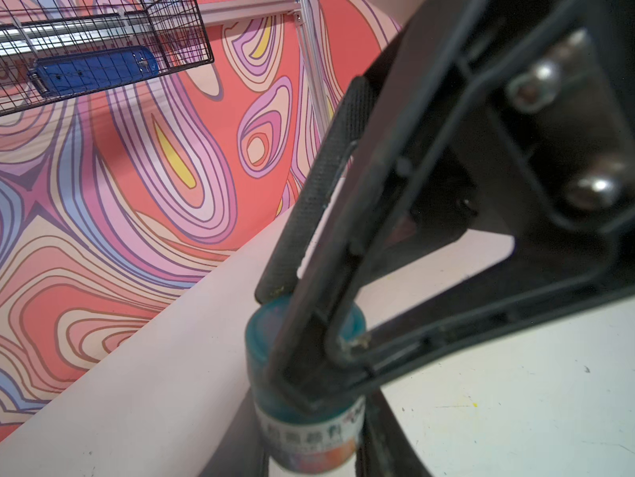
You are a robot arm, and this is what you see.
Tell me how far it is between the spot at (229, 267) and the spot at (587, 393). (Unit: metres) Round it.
The distance is about 0.58 metres.
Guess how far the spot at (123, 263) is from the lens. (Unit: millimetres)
Approximately 495 millimetres.
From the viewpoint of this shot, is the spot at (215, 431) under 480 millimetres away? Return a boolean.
True
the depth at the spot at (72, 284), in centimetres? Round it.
44 centimetres.
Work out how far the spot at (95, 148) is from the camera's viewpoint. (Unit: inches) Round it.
About 17 inches.
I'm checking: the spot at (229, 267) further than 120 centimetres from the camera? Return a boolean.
False
